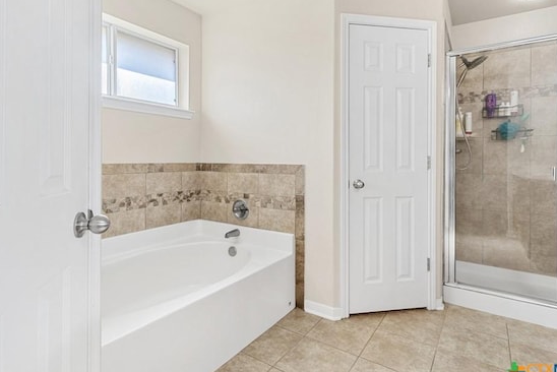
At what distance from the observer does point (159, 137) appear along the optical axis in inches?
100

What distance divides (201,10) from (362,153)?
6.00ft

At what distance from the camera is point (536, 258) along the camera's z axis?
2.61 m

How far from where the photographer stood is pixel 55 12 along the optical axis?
0.71m

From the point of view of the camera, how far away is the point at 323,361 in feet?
6.01

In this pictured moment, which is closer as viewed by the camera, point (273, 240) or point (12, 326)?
point (12, 326)

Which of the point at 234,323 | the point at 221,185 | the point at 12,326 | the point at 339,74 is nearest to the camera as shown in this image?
the point at 12,326

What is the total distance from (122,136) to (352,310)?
202 centimetres

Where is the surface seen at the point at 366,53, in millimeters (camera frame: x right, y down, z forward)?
(606, -919, 2264)

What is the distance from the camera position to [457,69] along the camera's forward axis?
102 inches

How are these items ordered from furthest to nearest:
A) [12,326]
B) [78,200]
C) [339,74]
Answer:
[339,74] → [78,200] → [12,326]

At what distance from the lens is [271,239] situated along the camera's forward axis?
2.54 m

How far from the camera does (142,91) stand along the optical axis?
2543 millimetres

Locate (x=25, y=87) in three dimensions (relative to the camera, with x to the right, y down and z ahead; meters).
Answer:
(-0.49, -0.19, 0.62)

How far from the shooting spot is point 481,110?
275 cm

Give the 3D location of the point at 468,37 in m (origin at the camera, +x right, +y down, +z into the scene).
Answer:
(1.80, -1.42, 3.13)

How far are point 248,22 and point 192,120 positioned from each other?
0.93 m

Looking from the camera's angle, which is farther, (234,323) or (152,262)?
(152,262)

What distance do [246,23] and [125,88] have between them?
1078 millimetres

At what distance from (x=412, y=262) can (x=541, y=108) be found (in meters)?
1.50

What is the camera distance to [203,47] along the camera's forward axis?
2.86m

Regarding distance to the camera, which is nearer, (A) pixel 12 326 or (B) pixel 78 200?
(A) pixel 12 326

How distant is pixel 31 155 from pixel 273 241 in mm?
1994
